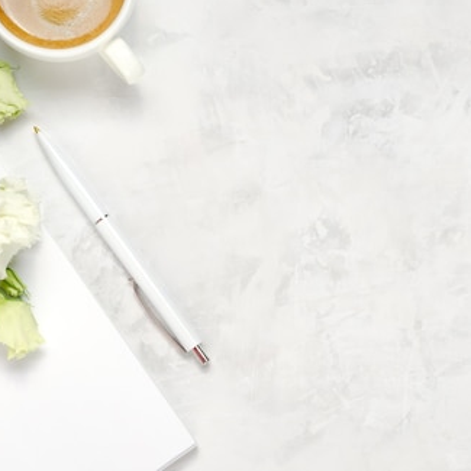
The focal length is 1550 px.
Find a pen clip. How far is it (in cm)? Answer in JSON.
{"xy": [155, 316], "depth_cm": 76.6}
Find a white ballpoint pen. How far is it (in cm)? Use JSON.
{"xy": [123, 255], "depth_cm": 76.0}
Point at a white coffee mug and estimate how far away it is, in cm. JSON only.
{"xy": [94, 42], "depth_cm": 73.5}
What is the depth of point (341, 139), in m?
0.784
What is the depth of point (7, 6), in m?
0.744
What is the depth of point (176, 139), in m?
0.778
